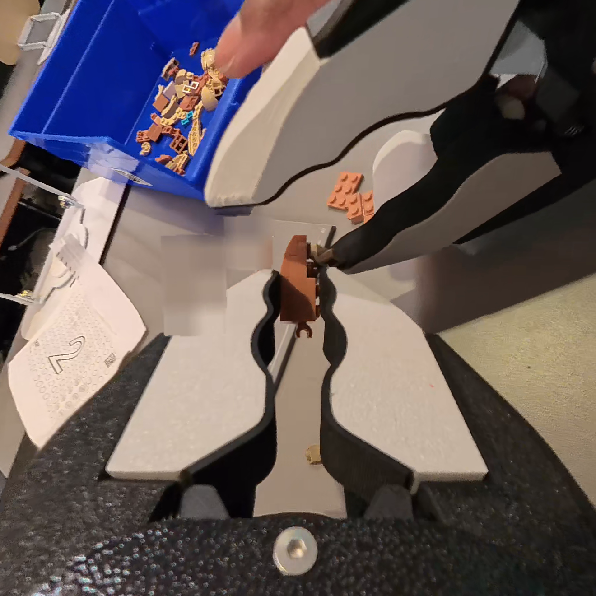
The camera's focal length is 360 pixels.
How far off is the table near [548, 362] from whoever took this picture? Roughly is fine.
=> 14 cm, roughly.
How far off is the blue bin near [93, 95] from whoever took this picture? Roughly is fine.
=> 43 cm, roughly.
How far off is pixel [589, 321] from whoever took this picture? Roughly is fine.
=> 14 cm, roughly.
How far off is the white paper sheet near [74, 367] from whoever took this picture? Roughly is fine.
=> 35 cm, roughly.
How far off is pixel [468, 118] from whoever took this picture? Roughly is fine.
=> 12 cm, roughly.
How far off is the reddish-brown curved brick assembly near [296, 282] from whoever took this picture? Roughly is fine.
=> 13 cm, roughly.
